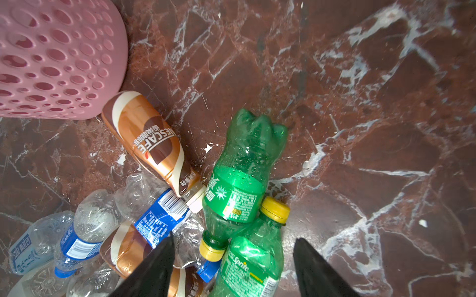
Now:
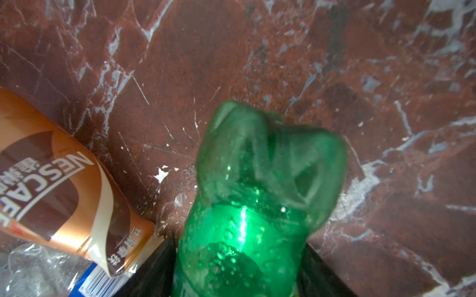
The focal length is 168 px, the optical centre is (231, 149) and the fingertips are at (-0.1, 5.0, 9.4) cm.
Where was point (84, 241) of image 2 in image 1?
[168, 172]
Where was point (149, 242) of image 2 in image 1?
[197, 183]
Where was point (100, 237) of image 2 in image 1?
[177, 171]
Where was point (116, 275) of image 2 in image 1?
[180, 195]
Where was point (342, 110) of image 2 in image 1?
[305, 117]
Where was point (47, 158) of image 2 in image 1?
[161, 127]
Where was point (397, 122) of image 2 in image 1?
[331, 124]
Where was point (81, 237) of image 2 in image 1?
[168, 169]
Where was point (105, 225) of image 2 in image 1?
[180, 166]
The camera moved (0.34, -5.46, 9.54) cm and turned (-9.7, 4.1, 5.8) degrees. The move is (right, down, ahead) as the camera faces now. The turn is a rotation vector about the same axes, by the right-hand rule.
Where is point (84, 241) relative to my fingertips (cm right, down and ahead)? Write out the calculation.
Same point in image 1: (168, 172)
Lens distortion: small
Without the rotation = (168, 172) rotated by (9.7, -4.1, -5.8) degrees = (156, 151)
Disparity in y = 151 - 241 = -90 px
Pixels from centre = 151 - 149 = 2 px
Depth = (focal length * move down - pixels from centre * move ahead) / disparity = (168 * (-5.46) - 2 * 9.54) / (-90) = (-917.28 - 19.08) / (-90) = -936.36 / (-90) = 10.4 cm
Right of the camera ≈ -9.2 cm
Down from the camera ≈ 5.3 cm
Offset = (right, down, depth) - fingertips = (-9.2, 5.3, 10.4) - (-0.1, 5.0, 9.4) = (-9.1, 0.3, 1.0) cm
Between the fingers? no
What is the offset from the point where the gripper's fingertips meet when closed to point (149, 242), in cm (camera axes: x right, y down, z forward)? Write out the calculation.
Same point in image 1: (197, 183)
Lens distortion: small
Without the rotation = (197, 183) rotated by (9.7, -4.1, -5.8) degrees = (187, 158)
Disparity in y = 158 - 242 = -84 px
Pixels from centre = 158 - 149 = 9 px
Depth = (focal length * move down - pixels from centre * move ahead) / disparity = (168 * (-5.46) - 9 * 9.54) / (-84) = (-917.28 - 85.86) / (-84) = -1003.14 / (-84) = 11.9 cm
Right of the camera ≈ -5.8 cm
Down from the camera ≈ 6.1 cm
Offset = (right, down, depth) - fingertips = (-5.8, 6.1, 11.9) - (-0.1, 5.0, 9.4) = (-5.7, 1.1, 2.5) cm
Between the fingers? no
